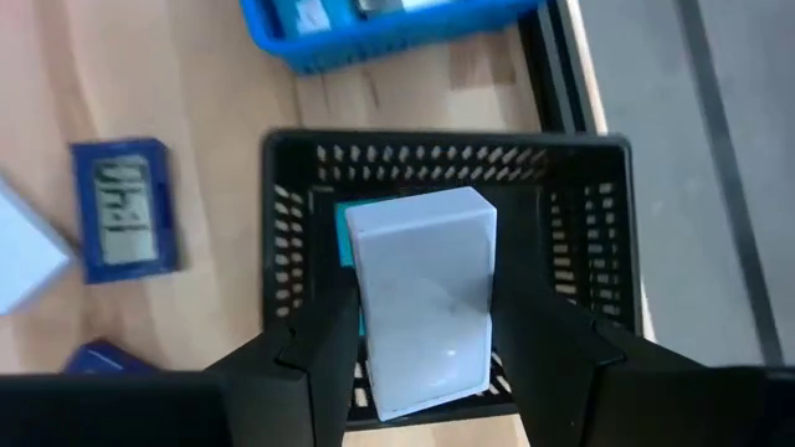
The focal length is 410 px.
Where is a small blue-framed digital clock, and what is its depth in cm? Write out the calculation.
Position in the image: (119, 167)
Edge pixels: (117, 141), (132, 277)
Size in the image = √((132 - 117)² + (277 - 141)²) = 137 px
Actual size ≈ 6.0 cm
Depth = focal length · actual size / size in the image = 410 · 6.0 / 137 = 18.0 cm
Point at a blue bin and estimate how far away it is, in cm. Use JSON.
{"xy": [318, 51], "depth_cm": 16.8}
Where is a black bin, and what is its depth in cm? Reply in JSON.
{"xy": [553, 179], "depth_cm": 21.1}
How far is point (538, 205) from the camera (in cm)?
22.1
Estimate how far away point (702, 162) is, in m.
1.22
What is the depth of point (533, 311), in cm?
7.9
